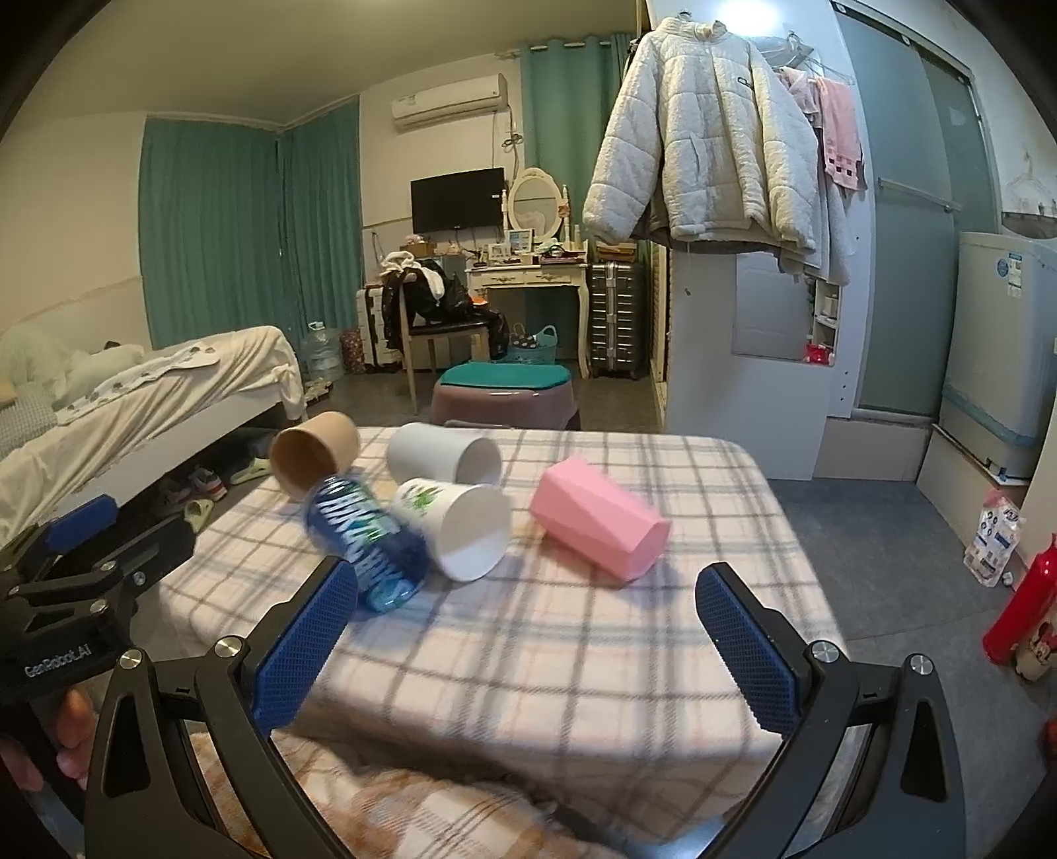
Would shifting the pink faceted cup seen at (598,521) a little to the left in the picture bring it closer to the bottle seen at (367,536) there?
Answer: yes
After exchanging the positions of the pink faceted cup seen at (598,521) and the brown cup seen at (314,453), would the camera see the brown cup seen at (314,453) as the nearer of the two?
Answer: yes
Of the bottle seen at (367,536) or the pink faceted cup seen at (598,521), which would a right-moving sweep hit last?
Answer: the pink faceted cup
